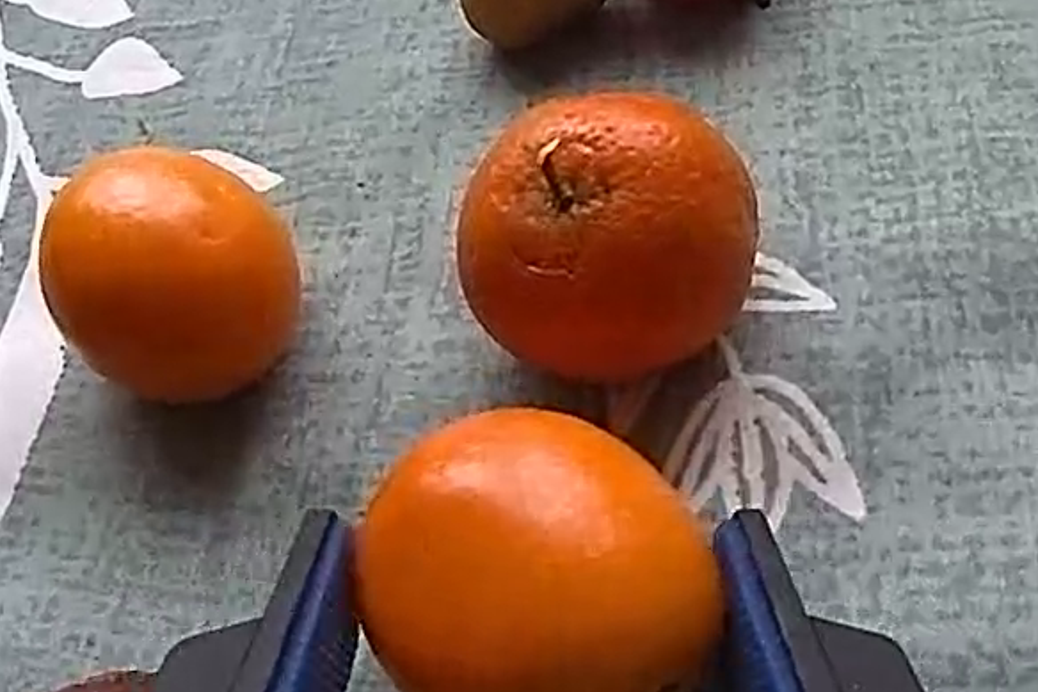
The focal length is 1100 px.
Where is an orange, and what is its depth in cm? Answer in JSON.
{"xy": [541, 593], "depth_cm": 10.4}
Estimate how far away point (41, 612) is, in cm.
14.9
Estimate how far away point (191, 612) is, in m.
0.14
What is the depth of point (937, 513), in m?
0.13
